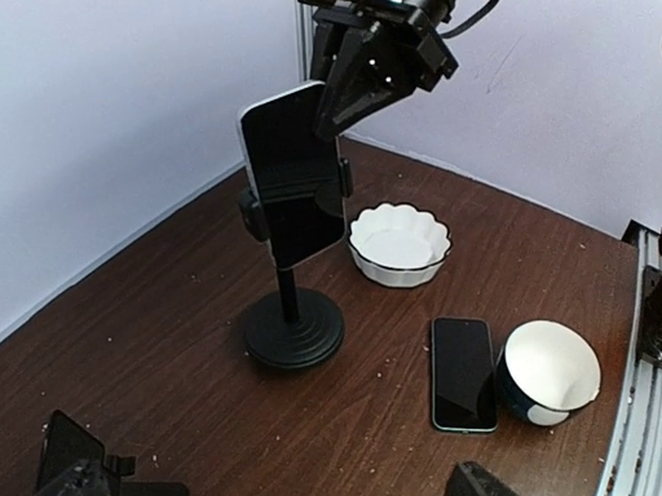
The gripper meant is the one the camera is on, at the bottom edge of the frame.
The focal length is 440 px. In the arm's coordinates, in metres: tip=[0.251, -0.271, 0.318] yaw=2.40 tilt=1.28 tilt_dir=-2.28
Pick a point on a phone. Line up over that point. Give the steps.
Phone: pixel (463, 395)
Going straight down, the gripper lands: below the image
Error right in the image ≈ 0.170 m
Error up in the image ≈ 0.191 m
Image right, in the arm's axes = (cos(yaw), sin(yaw)) = (cos(2.40), sin(2.40)) = (-0.737, 0.675)
Image up, in the arm's axes = (-sin(yaw), cos(yaw)) = (-0.675, -0.737)
Move = error right × image right + error up × image up = 0.170 × (-0.737, 0.675) + 0.191 × (-0.675, -0.737) = (-0.254, -0.026) m
Goal = tip + move = (0.251, -0.271) + (-0.254, -0.026) = (-0.003, -0.297) m
Length of the move = √((-0.254)² + (-0.026)²) = 0.255 m
Lined up already (within 0.02 m)? 0.255 ≥ 0.02, so no
